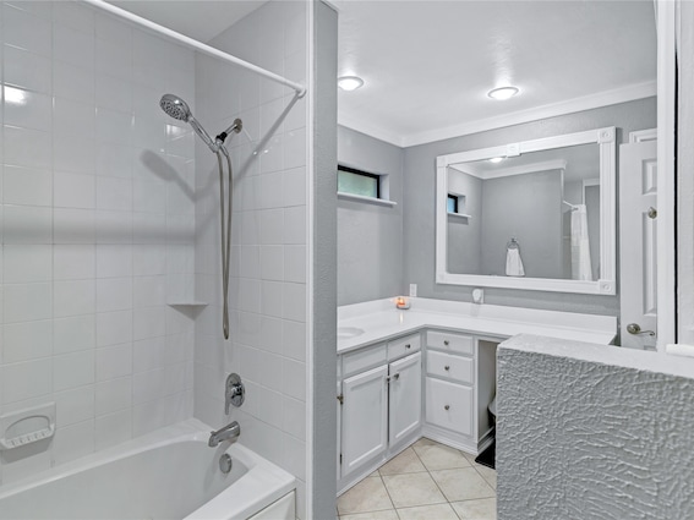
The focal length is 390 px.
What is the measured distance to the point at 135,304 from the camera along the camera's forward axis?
1897 millimetres

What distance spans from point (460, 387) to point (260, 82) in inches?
88.3

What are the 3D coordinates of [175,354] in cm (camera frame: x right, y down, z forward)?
(-90, 50, 204)

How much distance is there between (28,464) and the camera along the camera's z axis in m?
1.57

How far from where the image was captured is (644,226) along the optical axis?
2.34m

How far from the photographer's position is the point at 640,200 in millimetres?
2341

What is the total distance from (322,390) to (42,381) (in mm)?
1165

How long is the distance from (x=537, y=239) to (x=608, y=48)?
4.30 feet

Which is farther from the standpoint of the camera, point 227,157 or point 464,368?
point 464,368

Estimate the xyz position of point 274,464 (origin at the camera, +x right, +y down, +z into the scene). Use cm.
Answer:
(-31, 88, 167)

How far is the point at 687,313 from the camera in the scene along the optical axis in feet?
1.44

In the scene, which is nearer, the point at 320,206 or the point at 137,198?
the point at 320,206

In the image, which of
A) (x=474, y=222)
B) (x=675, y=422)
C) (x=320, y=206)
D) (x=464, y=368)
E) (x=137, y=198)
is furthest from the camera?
(x=474, y=222)

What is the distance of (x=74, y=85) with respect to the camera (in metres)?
1.69

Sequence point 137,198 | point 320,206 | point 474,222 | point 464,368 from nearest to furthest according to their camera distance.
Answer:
1. point 320,206
2. point 137,198
3. point 464,368
4. point 474,222

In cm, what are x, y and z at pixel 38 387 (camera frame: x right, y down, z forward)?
(-127, 52, 160)

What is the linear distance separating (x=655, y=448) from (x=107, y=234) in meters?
2.04

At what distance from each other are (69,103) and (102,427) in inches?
57.0

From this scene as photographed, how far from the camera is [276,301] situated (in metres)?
1.67

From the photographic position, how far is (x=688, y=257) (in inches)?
17.2

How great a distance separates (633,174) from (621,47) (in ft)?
2.53

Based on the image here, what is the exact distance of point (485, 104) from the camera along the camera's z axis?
2.79m

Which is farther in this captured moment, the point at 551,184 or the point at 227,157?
the point at 551,184
